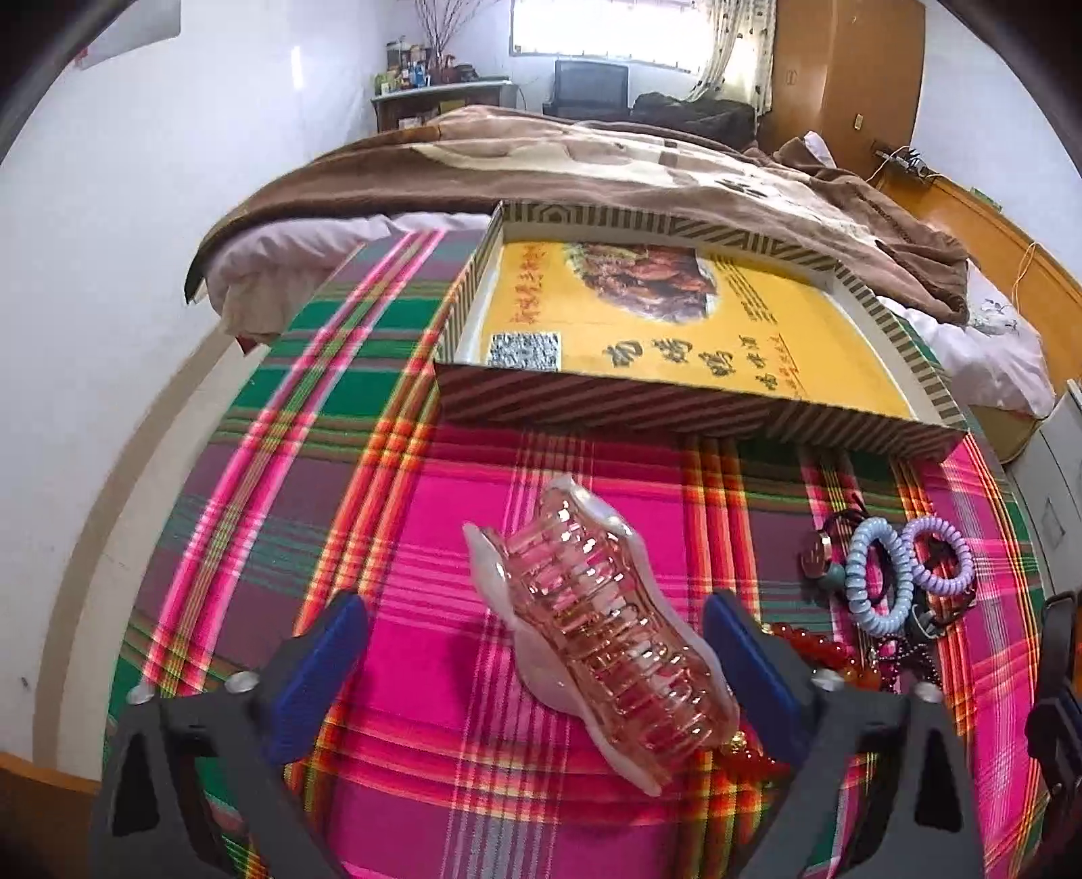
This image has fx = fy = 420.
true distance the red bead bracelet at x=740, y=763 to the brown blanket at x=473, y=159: 86.2 cm
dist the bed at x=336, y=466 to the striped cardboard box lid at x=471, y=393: 7.0 cm
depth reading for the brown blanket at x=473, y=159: 60.1 cm
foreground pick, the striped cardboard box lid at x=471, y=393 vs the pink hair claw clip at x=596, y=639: the pink hair claw clip
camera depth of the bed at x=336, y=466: 17.2 cm
